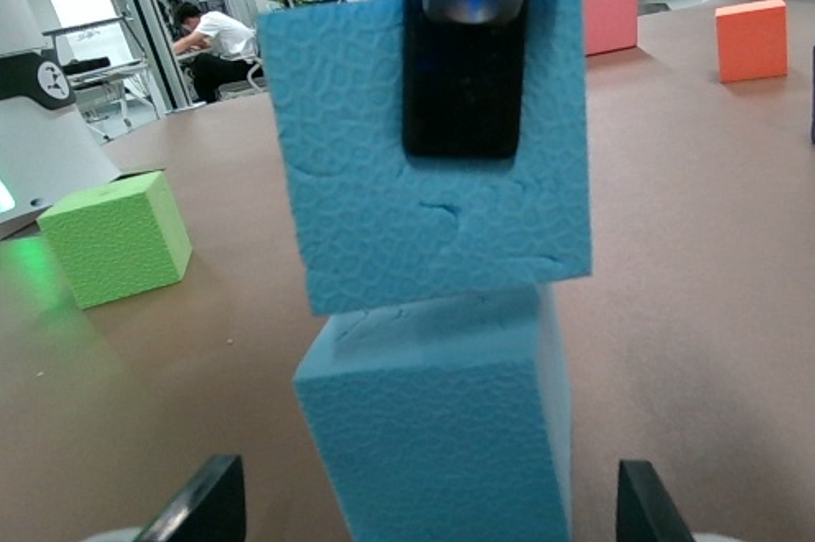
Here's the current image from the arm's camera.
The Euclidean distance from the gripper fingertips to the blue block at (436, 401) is 2.6 centimeters.
